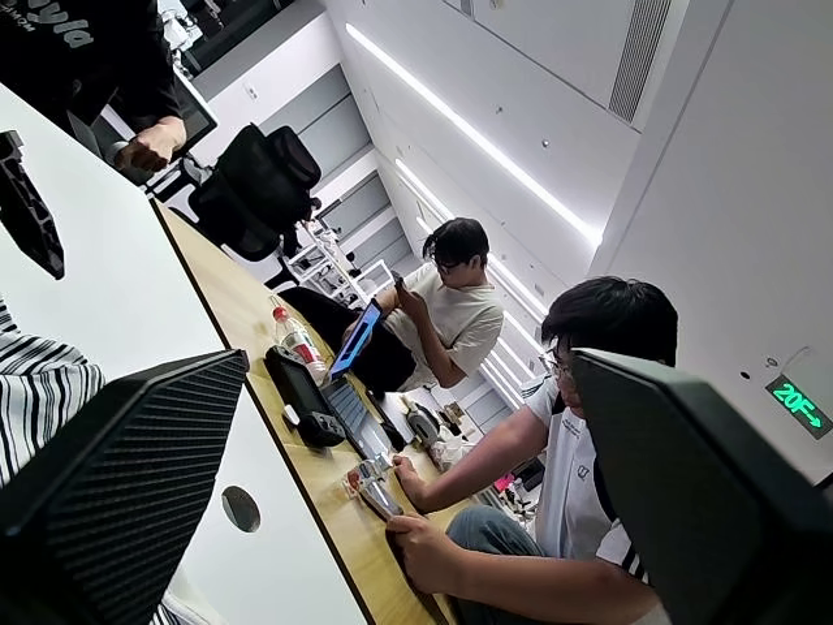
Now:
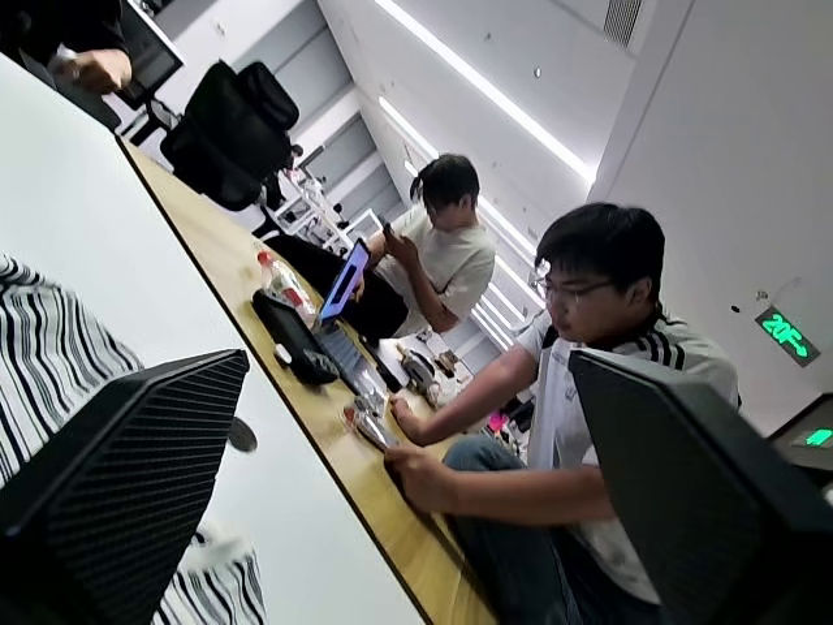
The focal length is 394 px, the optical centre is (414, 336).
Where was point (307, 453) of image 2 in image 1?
[307, 523]
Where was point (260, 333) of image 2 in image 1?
[271, 393]
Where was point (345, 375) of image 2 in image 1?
[351, 436]
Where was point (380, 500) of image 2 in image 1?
[380, 578]
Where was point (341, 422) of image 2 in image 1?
[344, 488]
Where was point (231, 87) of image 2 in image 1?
[259, 148]
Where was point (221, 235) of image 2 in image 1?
[240, 291]
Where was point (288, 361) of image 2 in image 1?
[295, 422]
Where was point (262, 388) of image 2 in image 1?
[267, 453]
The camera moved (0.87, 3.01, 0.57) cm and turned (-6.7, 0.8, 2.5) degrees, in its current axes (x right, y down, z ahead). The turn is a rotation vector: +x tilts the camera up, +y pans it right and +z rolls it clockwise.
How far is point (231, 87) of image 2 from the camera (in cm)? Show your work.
Match in image 1: (259, 148)
Lens distortion: small
With the camera's turn undone = (259, 148) rotated by (6.7, -0.8, -2.5) degrees = (232, 94)
Disparity in y = 94 − 87 = 7 px, too small to triangulate
Depth by eye ≈ 176.2 cm
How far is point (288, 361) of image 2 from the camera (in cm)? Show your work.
Match in image 1: (295, 422)
Lens distortion: small
With the camera's turn undone = (295, 422) rotated by (6.7, -0.8, -2.5) degrees = (294, 380)
Disparity in y = 380 − 361 = 19 px
Pixels from centre = 380 − 336 = 44 px
Depth = (focal length × move down − pixels from centre × move ahead) / disparity = (394 × 3.01 − 44 × 0.57) / 19 = (1185.94 − 25.08) / 19 = 1160.86 / 19 = 61.1 cm
